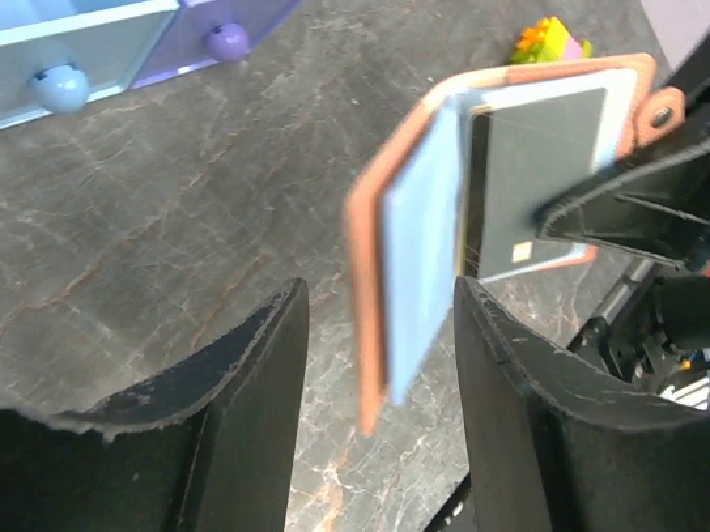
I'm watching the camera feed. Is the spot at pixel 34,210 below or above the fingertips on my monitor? Above.
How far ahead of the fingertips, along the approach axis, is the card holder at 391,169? 1.2in.
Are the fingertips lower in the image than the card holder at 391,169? Yes.
